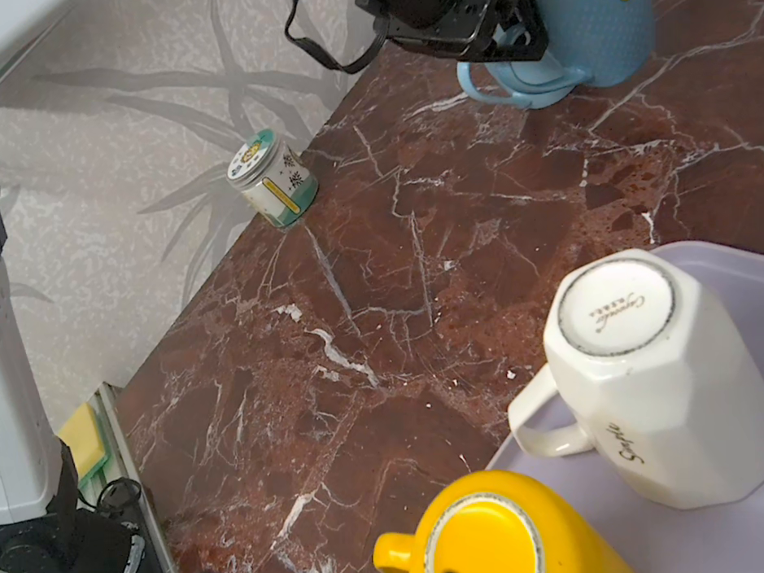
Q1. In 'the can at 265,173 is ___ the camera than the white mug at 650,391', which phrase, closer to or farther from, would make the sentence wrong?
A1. Closer to.

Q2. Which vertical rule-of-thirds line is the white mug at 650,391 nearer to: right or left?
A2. Right.

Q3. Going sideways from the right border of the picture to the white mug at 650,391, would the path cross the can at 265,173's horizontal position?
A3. No.

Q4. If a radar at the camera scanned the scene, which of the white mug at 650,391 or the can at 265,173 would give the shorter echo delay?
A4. The white mug.

